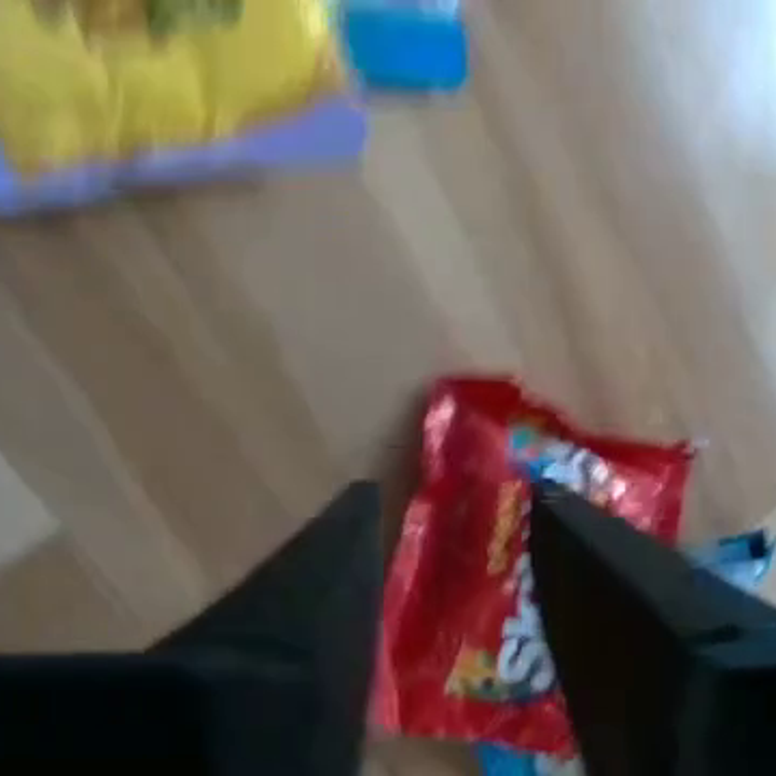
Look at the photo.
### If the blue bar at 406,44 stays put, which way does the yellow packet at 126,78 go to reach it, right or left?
right

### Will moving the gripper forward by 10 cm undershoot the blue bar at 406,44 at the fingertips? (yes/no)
no

